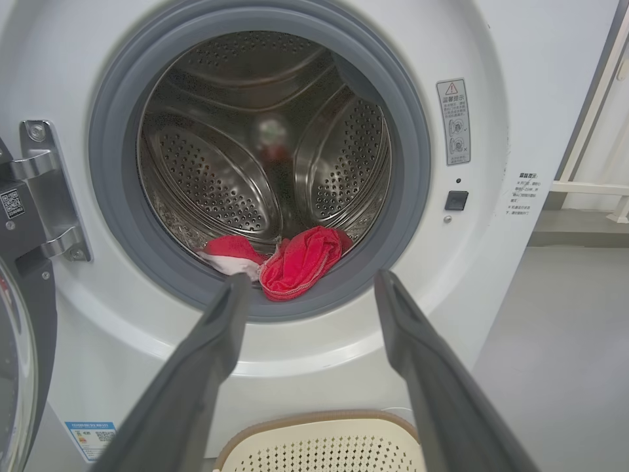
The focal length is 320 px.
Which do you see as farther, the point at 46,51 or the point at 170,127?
the point at 170,127

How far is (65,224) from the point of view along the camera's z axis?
295mm

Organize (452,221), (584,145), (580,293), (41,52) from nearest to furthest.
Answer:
(41,52) < (452,221) < (580,293) < (584,145)

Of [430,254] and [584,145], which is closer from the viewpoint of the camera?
[430,254]

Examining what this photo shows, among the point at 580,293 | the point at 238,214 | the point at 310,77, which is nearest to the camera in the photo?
the point at 310,77

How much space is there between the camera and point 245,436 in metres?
0.418

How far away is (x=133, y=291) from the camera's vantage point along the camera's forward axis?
1.143 ft

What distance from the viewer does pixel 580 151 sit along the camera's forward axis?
1273 mm

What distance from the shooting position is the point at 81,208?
0.296 metres

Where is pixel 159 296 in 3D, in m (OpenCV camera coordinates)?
(-0.174, 0.069, 0.356)

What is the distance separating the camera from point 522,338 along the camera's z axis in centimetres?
80.5

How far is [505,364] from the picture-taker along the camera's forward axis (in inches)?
28.77

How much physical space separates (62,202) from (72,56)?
0.129 m

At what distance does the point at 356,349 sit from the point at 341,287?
0.096m

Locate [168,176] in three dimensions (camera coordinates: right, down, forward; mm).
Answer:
(-293, -119, 634)

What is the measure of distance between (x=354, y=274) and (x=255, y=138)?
0.390 metres

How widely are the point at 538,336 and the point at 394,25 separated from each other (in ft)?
2.884

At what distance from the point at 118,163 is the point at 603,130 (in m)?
1.698

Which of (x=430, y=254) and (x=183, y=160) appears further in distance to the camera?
(x=183, y=160)

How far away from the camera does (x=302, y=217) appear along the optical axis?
69.3 centimetres

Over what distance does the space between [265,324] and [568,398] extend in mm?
687

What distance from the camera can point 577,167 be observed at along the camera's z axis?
4.344ft

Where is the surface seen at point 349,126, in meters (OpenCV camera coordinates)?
(0.064, -0.196, 0.567)
